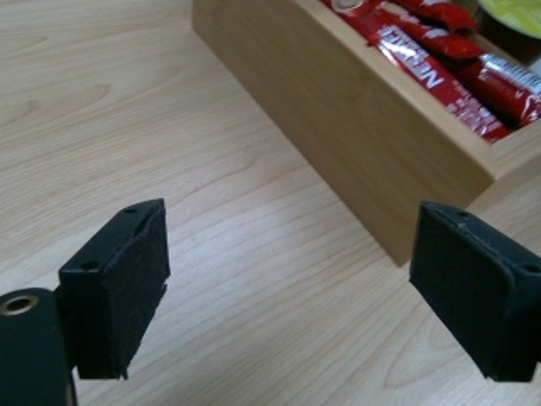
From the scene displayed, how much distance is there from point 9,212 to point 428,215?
0.585ft

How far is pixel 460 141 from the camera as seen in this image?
0.451ft

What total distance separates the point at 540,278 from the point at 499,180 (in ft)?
0.293

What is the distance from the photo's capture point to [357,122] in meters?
0.175

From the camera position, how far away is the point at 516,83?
17.1 centimetres

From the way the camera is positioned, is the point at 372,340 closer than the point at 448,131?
No

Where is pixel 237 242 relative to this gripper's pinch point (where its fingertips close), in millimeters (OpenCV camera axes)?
(-22, 13, 69)

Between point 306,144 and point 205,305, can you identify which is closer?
point 205,305

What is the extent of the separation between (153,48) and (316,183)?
152 mm

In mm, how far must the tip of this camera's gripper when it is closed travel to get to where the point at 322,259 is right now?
78

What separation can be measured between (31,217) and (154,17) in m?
0.185

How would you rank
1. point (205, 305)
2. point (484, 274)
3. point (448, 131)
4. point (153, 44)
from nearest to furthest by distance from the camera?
1. point (484, 274)
2. point (448, 131)
3. point (205, 305)
4. point (153, 44)

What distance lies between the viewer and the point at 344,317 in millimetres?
169

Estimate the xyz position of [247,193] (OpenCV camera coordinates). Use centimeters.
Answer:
(-1.3, -0.5, 20.0)

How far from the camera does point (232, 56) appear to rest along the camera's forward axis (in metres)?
0.244

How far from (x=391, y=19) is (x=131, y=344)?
0.183 m

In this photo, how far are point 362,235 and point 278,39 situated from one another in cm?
11.5

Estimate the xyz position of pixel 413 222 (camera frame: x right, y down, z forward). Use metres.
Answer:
(0.065, 0.009, 0.170)

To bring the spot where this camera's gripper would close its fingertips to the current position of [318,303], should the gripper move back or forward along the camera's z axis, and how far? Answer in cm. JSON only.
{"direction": "forward", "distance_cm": 5.8}

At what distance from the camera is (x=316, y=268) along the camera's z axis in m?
0.182

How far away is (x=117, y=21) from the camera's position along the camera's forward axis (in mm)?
263

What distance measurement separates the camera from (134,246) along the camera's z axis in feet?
0.225

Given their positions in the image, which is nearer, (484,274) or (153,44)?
(484,274)

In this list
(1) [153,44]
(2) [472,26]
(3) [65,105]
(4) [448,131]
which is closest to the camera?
(4) [448,131]

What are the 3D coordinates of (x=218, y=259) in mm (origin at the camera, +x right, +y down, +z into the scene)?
(-25, 27, 174)

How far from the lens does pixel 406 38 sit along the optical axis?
0.554ft

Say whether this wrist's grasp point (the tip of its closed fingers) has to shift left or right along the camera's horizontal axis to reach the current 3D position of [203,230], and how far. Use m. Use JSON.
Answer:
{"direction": "left", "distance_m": 0.039}
